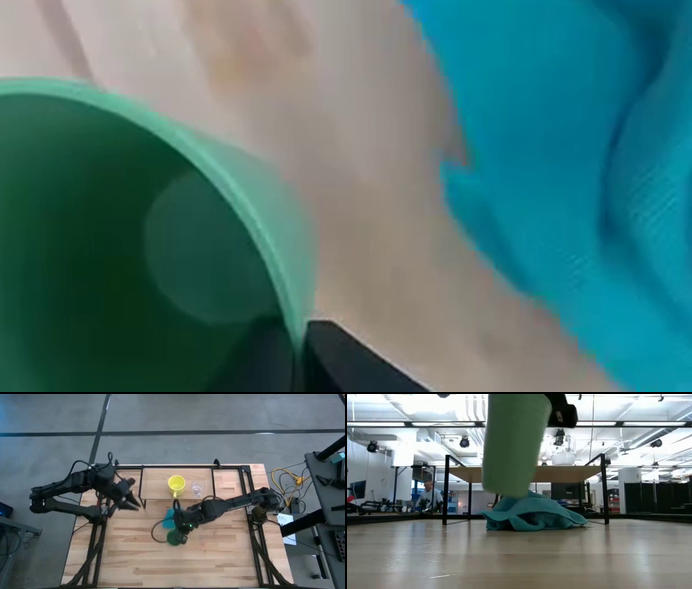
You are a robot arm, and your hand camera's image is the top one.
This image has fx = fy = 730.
Quick sanity check: the spot at (29,276) more than 7.5 cm out from the camera? -> yes
is the camera less than 10 cm away from the spot at (79,68) -> no
Estimate how far from the lens the spot at (626,224) is. -> 20.3 cm
From where this photo was taken, how far away is the spot at (52,254)? -> 15.8 cm
